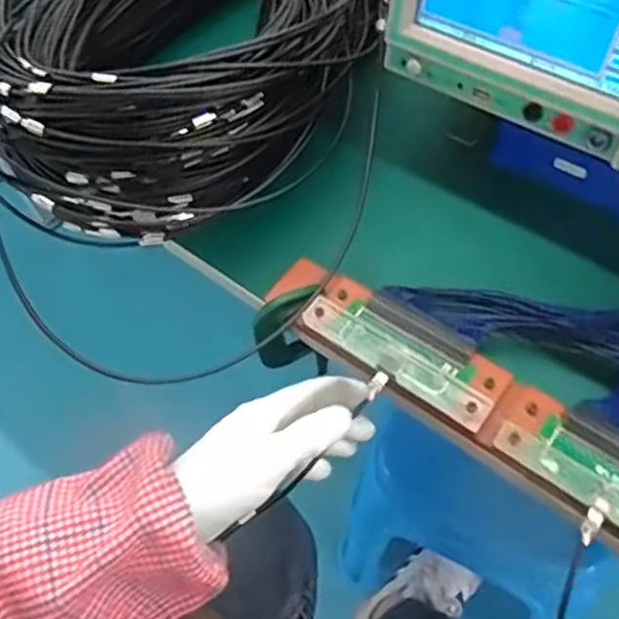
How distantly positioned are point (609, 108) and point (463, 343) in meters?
0.179

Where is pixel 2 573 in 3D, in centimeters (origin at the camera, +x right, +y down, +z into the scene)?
(-15.8, 13.5, 36.8)

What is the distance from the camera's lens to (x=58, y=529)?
0.380 m

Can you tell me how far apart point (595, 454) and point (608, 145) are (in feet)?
0.651

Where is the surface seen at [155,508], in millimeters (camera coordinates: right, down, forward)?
(-82, 105, 377)

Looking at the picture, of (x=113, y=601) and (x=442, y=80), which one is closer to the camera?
(x=113, y=601)

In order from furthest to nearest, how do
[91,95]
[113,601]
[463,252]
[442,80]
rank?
[463,252] > [442,80] > [91,95] > [113,601]

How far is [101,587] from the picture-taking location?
369mm

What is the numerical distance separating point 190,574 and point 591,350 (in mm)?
287

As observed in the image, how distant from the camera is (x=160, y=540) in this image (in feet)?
1.225

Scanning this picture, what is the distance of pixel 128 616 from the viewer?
0.392 meters

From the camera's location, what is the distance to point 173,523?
1.232 feet

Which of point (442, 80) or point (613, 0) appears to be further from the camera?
point (442, 80)

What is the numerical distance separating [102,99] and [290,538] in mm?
389

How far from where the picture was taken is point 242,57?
45.8 cm

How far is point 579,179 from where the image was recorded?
522mm

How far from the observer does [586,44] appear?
16.10 inches

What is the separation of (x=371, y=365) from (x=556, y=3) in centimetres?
25.9

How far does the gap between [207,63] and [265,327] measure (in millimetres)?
186

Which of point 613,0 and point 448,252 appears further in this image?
point 448,252

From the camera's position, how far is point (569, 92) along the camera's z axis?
17.03 inches

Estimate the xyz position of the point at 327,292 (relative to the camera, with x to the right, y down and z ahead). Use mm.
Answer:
(14, -14, 492)

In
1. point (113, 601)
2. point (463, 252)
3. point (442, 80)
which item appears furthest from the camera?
point (463, 252)
